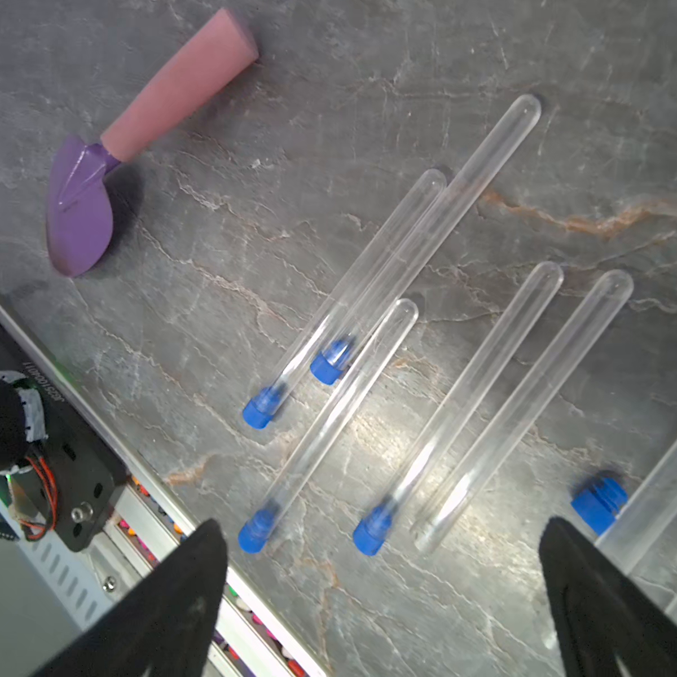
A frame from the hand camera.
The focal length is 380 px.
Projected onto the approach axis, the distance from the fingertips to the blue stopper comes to 6.4 cm.
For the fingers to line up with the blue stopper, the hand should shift 0.7 cm to the left.
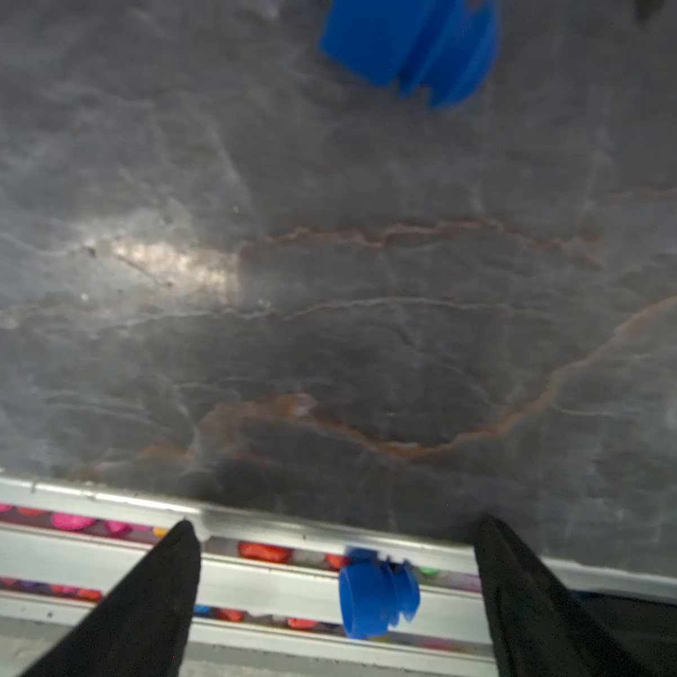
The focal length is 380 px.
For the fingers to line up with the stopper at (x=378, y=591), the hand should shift 1.0 cm to the right.
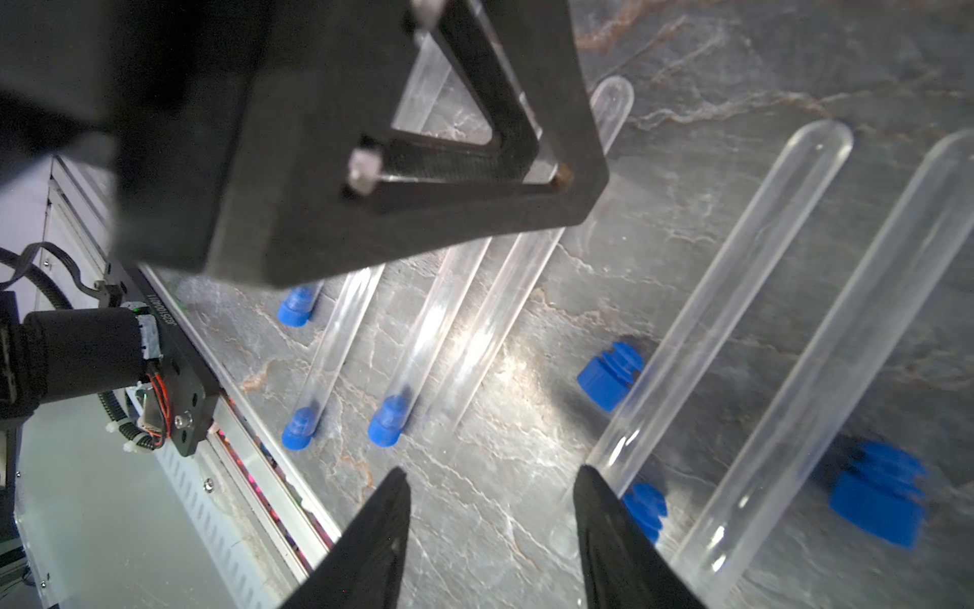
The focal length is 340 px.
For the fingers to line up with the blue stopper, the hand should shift 5.2 cm to the right.
